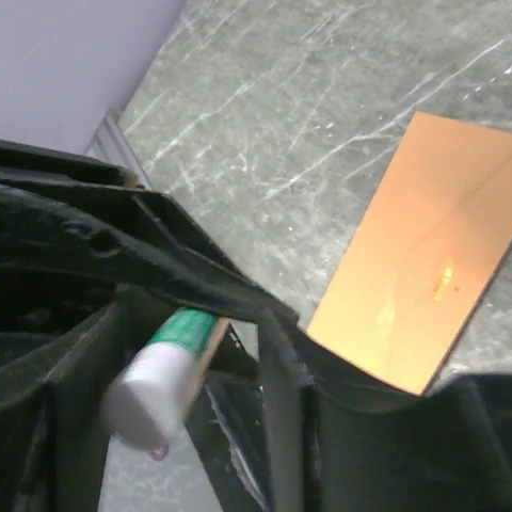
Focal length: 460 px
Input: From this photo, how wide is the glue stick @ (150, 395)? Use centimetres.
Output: roughly 1.9 centimetres
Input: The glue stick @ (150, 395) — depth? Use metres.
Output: roughly 0.112 metres
